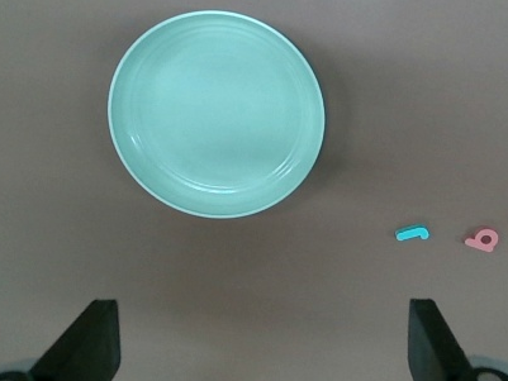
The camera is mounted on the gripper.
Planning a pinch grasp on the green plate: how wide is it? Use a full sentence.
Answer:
Measured across, the green plate comes to 19.6 centimetres.
